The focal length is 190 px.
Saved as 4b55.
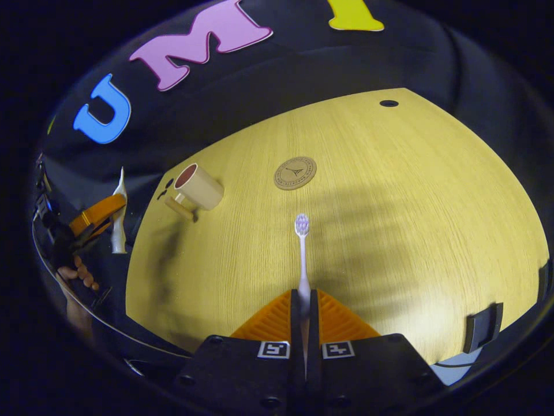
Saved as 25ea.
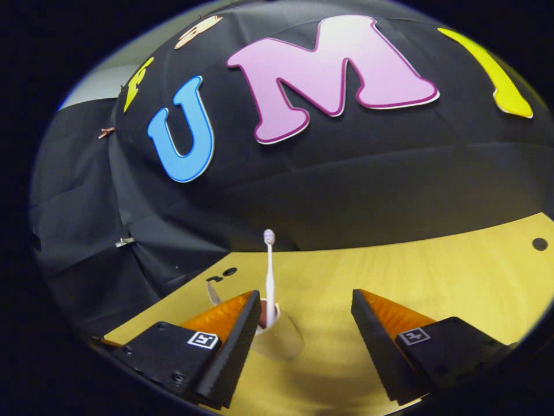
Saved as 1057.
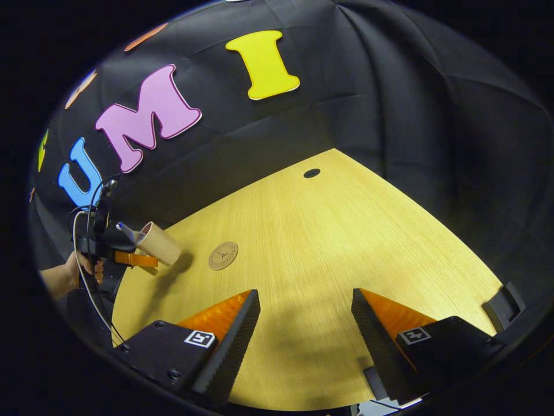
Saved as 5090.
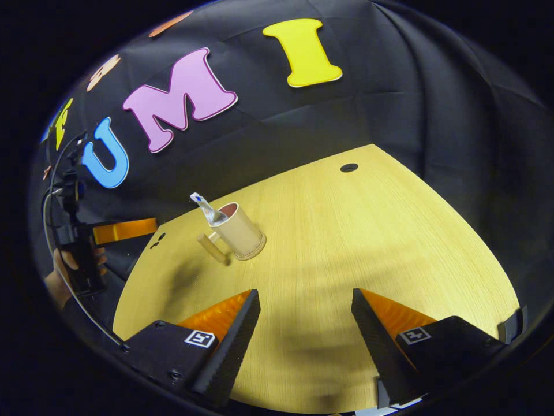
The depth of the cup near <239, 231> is 36.4 cm.
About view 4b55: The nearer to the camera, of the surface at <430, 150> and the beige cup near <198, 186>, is the surface at <430, 150>.
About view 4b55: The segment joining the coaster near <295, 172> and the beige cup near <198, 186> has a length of 21.7 cm.
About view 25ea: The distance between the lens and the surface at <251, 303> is 12.0 cm.
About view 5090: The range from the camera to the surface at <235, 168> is 64.6 cm.
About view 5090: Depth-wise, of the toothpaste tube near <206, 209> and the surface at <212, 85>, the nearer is the toothpaste tube near <206, 209>.
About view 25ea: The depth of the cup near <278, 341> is 16.8 cm.
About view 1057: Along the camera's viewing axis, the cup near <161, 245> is 34.8 cm out.
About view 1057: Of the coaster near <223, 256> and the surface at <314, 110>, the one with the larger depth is the surface at <314, 110>.
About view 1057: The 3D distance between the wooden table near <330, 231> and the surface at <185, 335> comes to 30.7 cm.
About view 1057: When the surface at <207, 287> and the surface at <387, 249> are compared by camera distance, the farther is the surface at <207, 287>.
